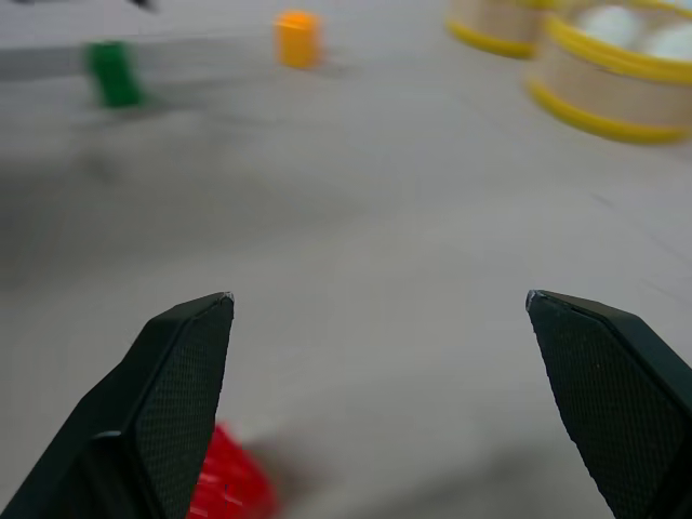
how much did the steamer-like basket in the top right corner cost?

Can't tell from the photo.

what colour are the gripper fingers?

Black, or very dark grey.

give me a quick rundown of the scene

Two dark gripper fingers reach in over a pale grey surface, with a shiny red object partly hidden by the left one. A green block and an orange cylinder-like piece sit blurred at the back. At the top right are two round, yellow-rimmed containers, and the nearer one holds pale rounded items.

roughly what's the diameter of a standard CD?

About 12 cm.

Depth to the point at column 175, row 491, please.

6.5 cm

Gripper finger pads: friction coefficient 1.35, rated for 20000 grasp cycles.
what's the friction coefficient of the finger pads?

The finger pads have a friction coefficient of 1.35.

